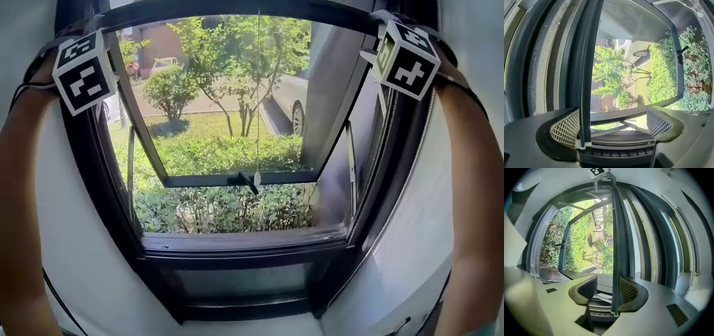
Question: Less than 12 inches between the lens and the spot at (681, 62)?
a. No
b. Yes
Answer: a.

Question: Please tell me whether the spot at (594, 121) or the spot at (572, 57) is farther from the camera.
a. the spot at (572, 57)
b. the spot at (594, 121)
Answer: b.

Question: Which sits in front relative to the camera, the spot at (668, 20) or the spot at (621, 119)?
a. the spot at (621, 119)
b. the spot at (668, 20)
Answer: a.

Question: The spot at (602, 117) vs the spot at (589, 56): is the first one nearer the camera?
a. Yes
b. No
Answer: b.

